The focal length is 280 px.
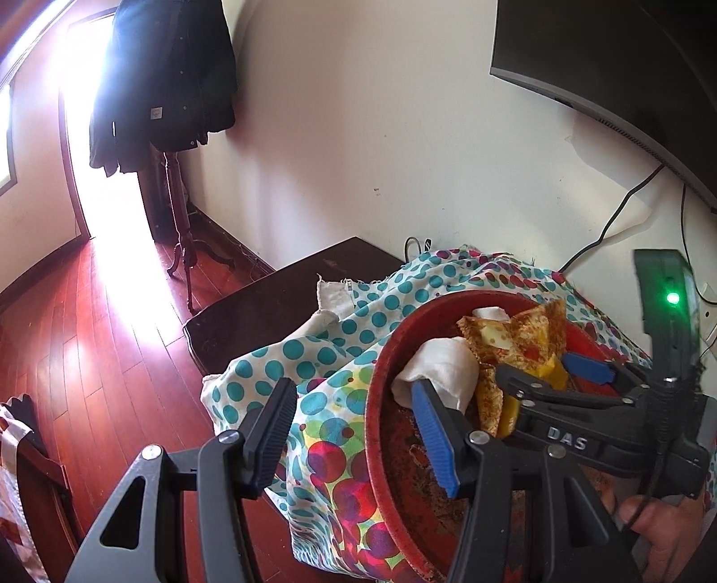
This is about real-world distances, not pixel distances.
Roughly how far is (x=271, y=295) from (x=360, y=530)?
44.2 centimetres

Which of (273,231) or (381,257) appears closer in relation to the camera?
(381,257)

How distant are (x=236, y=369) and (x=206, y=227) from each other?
4.913 feet

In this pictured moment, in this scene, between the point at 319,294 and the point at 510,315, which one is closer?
the point at 510,315

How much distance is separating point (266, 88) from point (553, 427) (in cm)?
105.2

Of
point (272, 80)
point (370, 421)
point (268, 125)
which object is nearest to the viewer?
point (370, 421)

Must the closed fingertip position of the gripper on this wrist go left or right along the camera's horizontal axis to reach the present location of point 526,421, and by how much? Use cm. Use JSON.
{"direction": "right", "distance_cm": 8.8}

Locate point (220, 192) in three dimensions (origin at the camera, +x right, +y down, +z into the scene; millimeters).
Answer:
(-699, -610, 1233)

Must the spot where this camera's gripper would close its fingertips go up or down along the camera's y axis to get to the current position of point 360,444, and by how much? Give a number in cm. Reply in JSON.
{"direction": "down", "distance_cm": 6.3}

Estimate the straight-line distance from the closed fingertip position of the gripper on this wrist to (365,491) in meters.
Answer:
0.093

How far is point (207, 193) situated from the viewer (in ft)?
4.491

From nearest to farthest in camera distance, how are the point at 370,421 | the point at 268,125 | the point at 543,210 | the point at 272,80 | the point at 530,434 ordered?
1. the point at 530,434
2. the point at 370,421
3. the point at 543,210
4. the point at 272,80
5. the point at 268,125

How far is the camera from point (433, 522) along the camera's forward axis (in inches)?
5.64

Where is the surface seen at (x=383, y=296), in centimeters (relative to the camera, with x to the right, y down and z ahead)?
(4.8, -2.0, 44.3)

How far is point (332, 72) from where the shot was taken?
0.501 meters

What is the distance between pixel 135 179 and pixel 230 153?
994mm

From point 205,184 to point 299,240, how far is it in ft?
3.117

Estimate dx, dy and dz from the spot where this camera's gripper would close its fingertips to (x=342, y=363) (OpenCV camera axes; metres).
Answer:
(-0.014, 0.034, 0.214)

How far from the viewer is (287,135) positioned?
2.350ft

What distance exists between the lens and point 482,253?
499 millimetres

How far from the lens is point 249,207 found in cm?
107.5

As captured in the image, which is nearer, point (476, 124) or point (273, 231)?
point (476, 124)

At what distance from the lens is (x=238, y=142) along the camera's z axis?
36.20 inches

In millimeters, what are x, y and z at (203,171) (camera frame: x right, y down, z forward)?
(-876, -804, 1288)

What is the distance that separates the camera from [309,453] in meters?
0.185

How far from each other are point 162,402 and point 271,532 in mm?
550

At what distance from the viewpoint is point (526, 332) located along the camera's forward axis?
7.94 inches
